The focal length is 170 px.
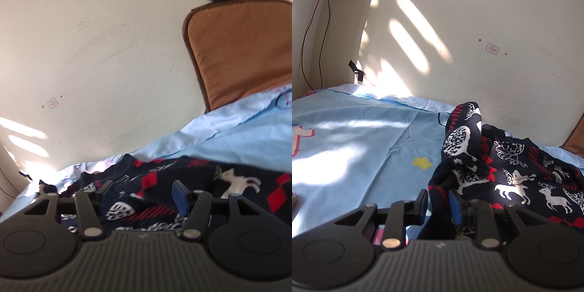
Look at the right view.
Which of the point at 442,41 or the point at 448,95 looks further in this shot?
the point at 448,95

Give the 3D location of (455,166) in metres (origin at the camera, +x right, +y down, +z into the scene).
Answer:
(0.019, 0.023, 0.183)

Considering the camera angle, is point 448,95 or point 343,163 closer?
point 343,163

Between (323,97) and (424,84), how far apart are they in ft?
0.911

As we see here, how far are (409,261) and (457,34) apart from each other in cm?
47.6

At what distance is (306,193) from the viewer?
12.8 centimetres

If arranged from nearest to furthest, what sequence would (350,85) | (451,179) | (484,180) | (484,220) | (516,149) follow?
(484,220)
(451,179)
(484,180)
(516,149)
(350,85)

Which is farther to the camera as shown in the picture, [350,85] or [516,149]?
[350,85]

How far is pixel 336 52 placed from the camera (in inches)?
16.04

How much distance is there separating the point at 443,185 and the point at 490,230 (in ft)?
0.332

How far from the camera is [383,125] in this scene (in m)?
0.288

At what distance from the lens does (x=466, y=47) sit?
1.286 feet

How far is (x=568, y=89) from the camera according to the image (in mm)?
394

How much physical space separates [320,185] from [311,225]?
0.166 ft

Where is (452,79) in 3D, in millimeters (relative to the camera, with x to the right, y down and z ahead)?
(41, -187, 440)

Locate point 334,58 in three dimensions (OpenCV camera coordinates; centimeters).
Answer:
(-33.5, -29.1, 41.6)

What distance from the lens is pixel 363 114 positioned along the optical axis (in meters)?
0.294

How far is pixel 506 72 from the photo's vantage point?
1.346 feet

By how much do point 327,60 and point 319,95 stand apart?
200 millimetres

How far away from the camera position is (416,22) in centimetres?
36.5

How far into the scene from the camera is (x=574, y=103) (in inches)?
16.07

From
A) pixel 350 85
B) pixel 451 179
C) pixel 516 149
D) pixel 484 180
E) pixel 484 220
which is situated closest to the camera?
pixel 484 220

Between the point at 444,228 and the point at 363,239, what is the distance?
0.090 metres
